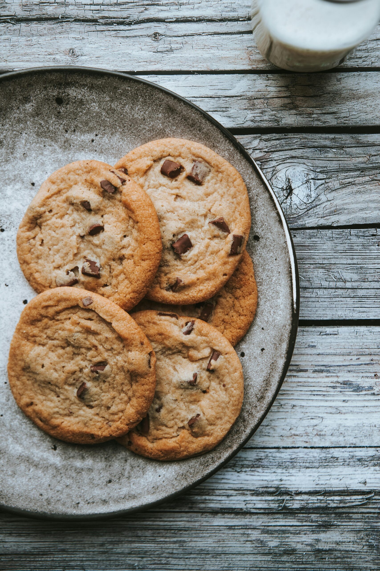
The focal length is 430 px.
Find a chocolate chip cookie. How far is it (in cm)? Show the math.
Location: (192, 216)
Opposite edges: (177, 139), (207, 298)
Apparent span = √((207 − 177)² + (298 − 139)²) = 162 px
Actual span ≈ 9.0 cm
Depth = focal length × actual span ÷ apparent span = 430 × 9.0 ÷ 162 = 23.9 cm
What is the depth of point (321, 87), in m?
0.274
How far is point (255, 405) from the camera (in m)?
0.248
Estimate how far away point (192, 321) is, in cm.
24.0
